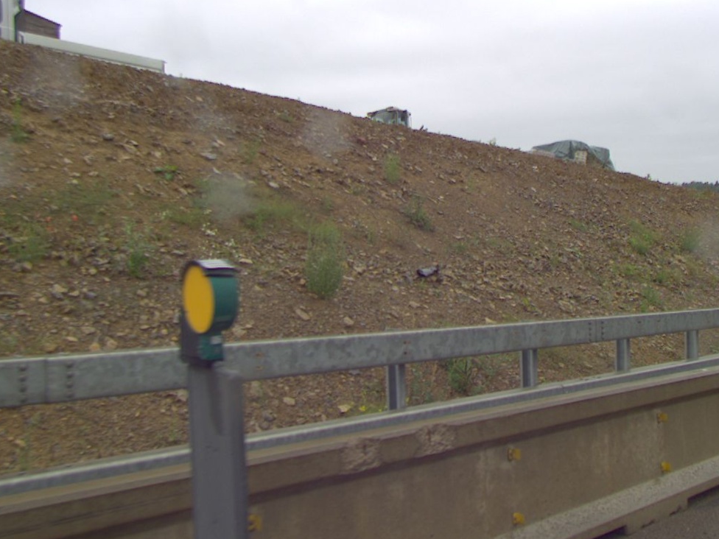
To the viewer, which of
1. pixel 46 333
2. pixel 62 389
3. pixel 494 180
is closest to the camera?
pixel 46 333

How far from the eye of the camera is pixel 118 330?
692cm

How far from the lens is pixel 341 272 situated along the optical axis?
9.99 metres

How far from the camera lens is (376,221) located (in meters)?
12.4

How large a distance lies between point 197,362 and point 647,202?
64.3 feet

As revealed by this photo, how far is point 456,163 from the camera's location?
1761 centimetres

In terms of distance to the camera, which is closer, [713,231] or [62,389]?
[62,389]

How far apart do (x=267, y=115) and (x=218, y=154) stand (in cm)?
318

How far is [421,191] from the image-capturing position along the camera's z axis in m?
13.1

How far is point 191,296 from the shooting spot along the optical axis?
783cm

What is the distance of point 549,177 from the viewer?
2032 centimetres

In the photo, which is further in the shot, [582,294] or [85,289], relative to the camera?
[582,294]

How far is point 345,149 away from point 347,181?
174cm

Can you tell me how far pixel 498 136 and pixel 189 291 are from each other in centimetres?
1575

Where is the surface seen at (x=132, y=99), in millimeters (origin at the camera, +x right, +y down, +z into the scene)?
(-3895, -2825, 12768)

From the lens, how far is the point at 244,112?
48.4 ft

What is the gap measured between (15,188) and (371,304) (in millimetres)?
4390

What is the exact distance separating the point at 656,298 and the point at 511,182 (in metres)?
5.59

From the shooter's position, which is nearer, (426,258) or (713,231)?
(426,258)

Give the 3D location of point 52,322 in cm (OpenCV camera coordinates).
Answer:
(-272, 45, 666)

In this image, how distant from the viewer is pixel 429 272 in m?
10.9

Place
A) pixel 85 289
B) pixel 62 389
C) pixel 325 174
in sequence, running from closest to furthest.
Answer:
pixel 85 289, pixel 62 389, pixel 325 174

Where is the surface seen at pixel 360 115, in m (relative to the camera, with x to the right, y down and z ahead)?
(0.04, -3.70, 18.23)
